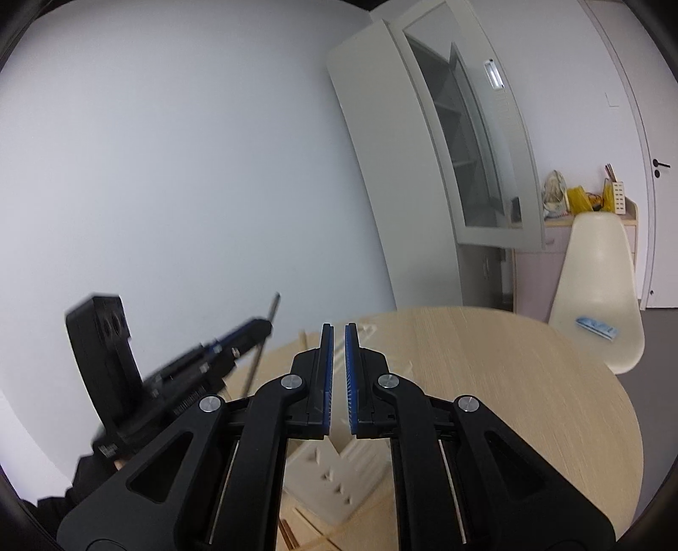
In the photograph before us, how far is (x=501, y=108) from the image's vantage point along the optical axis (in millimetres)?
571

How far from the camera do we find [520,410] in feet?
0.84

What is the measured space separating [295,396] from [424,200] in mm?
1068

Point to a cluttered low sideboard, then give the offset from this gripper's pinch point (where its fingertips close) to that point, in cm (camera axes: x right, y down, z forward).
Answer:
(534, 263), offset (109.4, -7.2, 101.1)

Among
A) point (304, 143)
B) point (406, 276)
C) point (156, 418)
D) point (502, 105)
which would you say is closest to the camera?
point (156, 418)

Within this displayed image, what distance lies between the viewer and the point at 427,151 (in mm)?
910

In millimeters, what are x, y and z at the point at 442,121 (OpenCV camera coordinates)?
(399, -570, 818)

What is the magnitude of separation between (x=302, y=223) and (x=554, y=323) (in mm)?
1183

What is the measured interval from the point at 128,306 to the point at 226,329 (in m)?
0.37

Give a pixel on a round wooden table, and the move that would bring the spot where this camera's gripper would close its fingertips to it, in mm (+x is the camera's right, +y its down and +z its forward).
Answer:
(530,382), offset (300, 139, 165)

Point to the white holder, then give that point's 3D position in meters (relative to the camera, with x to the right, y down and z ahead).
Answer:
(339,475), at (0.001, 0.210, 0.203)

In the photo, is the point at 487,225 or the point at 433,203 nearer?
the point at 487,225

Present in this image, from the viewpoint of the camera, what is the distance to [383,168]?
1.10 m

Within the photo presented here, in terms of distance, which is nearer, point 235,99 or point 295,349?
point 295,349

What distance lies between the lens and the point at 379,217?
1.24m

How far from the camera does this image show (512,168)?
2.116 ft

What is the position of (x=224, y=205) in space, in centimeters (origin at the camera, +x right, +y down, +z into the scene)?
(-40.5, -22.8, 84.0)

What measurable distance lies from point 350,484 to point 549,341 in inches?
16.36

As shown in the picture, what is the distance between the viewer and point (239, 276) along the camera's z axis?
2.896ft

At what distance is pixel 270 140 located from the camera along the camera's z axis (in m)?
0.95

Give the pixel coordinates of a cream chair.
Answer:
(598, 288)

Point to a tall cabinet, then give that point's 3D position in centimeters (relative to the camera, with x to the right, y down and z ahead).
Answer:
[424, 140], at (34.2, -51.4, 89.8)
